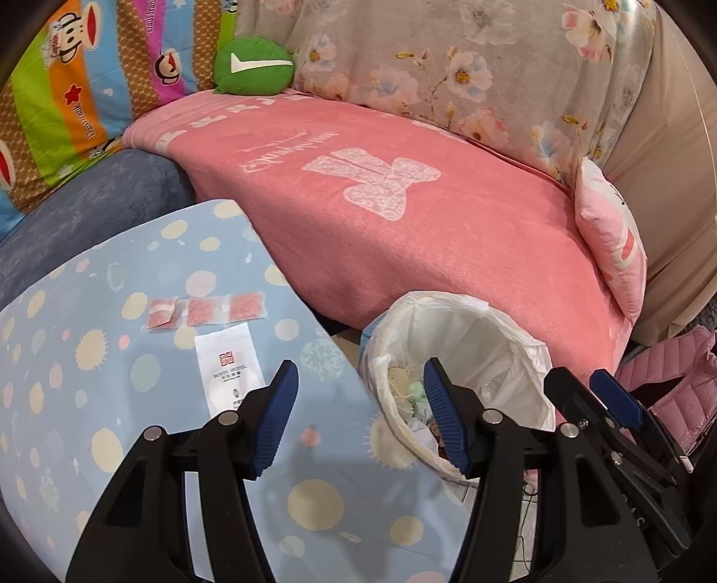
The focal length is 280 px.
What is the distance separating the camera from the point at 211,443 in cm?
6.2

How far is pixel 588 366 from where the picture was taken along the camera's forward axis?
1.057 feet

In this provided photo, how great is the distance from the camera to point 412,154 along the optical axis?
61.6cm

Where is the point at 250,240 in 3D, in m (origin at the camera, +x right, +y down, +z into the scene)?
(-0.169, -0.079, 0.402)

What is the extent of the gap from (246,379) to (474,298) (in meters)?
0.314

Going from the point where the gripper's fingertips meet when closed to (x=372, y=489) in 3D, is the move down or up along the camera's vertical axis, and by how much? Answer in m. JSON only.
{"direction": "down", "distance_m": 0.156}

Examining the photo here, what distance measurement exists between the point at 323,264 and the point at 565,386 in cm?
42.3

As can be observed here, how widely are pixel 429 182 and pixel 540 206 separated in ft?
1.094

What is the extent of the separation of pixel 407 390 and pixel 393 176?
406 mm

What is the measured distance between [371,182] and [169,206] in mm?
563

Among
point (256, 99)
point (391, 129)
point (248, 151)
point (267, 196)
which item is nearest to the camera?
point (267, 196)

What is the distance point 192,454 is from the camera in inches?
2.42

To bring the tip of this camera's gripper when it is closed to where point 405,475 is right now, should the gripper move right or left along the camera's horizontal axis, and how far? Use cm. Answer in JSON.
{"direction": "right", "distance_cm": 4.7}

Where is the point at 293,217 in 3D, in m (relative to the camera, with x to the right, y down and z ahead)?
(-0.113, -0.126, 0.450)

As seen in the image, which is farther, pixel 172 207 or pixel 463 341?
pixel 172 207

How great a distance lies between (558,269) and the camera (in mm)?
432

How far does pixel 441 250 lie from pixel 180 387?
1.280ft

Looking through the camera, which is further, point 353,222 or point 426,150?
point 426,150

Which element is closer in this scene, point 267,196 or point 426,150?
point 267,196

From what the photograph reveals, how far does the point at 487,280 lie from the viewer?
0.377 m

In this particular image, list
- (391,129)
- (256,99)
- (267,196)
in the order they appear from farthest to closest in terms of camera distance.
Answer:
1. (256,99)
2. (391,129)
3. (267,196)

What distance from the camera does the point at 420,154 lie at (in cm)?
62.7

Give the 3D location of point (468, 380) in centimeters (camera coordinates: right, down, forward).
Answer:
(19.1, 15.7, 44.1)

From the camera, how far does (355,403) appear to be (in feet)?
0.897

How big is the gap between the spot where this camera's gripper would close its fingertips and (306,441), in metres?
0.163

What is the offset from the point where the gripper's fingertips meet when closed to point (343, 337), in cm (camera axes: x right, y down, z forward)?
(-3.3, 6.3, 45.1)

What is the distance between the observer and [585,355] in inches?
12.85
